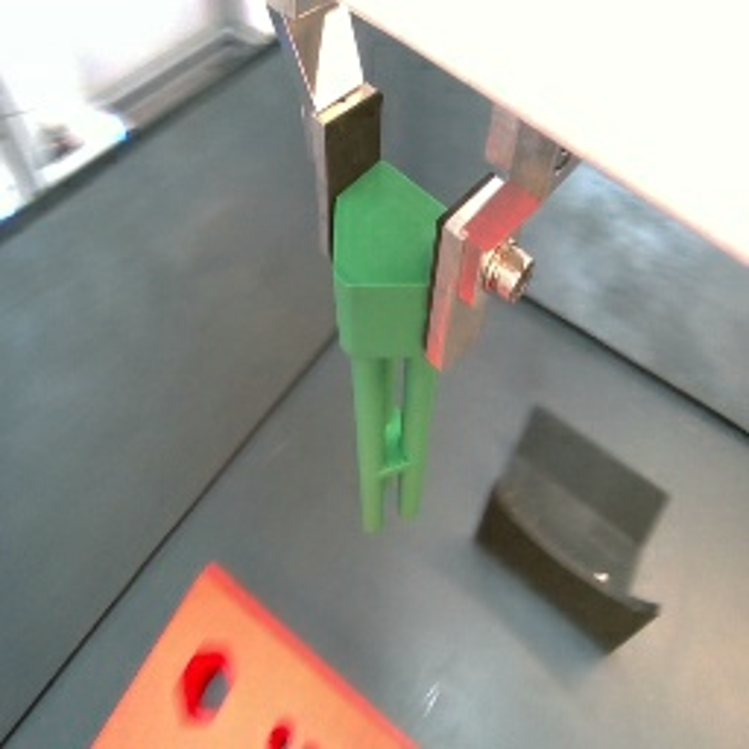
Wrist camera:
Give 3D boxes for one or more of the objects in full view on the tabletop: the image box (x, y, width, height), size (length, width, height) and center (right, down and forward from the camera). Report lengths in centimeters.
black plastic bracket: [477, 407, 190, 243], [11.7, 11.0, 6.6], [16.3, 8.4, 37.2] cm

